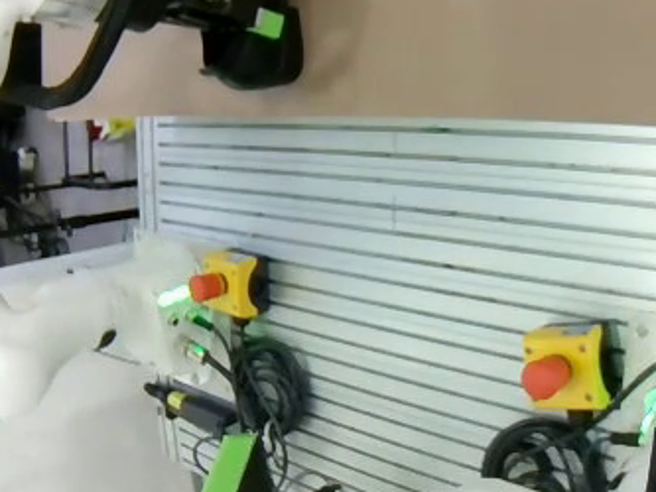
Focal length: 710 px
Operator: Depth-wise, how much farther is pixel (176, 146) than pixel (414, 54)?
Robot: 0.478 m
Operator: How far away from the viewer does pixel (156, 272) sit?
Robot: 1.025 m
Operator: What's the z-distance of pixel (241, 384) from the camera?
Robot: 1.016 m
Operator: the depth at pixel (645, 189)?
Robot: 0.619 m
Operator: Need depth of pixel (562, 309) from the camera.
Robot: 0.698 m
